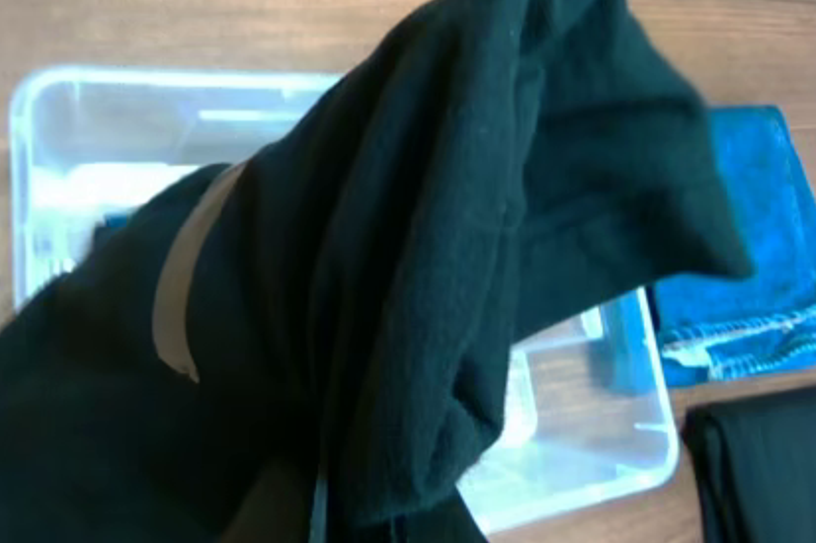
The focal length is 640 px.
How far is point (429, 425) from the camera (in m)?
0.07
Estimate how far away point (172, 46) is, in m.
0.52
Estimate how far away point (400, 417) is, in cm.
7.0
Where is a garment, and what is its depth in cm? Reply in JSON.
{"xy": [745, 328], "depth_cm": 58.5}
